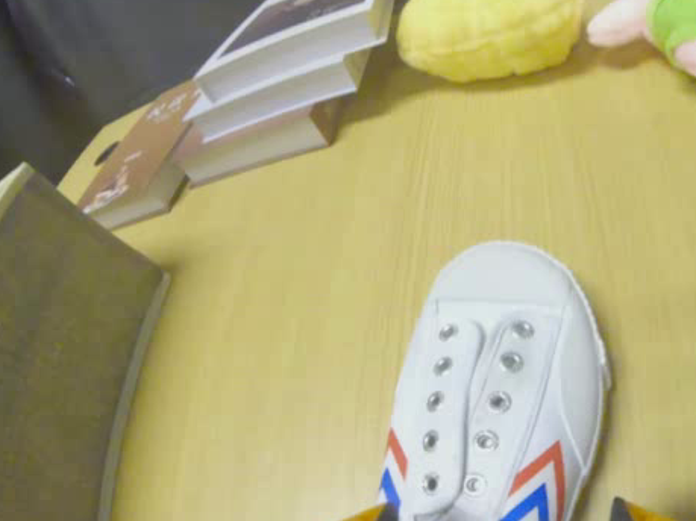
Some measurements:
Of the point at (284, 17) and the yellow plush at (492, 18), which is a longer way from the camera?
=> point at (284, 17)
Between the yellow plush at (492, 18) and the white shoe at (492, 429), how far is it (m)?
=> 0.347
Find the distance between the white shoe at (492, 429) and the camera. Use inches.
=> 6.6
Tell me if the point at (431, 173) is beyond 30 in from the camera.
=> no
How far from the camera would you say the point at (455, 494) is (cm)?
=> 15.8
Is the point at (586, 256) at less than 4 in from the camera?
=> no
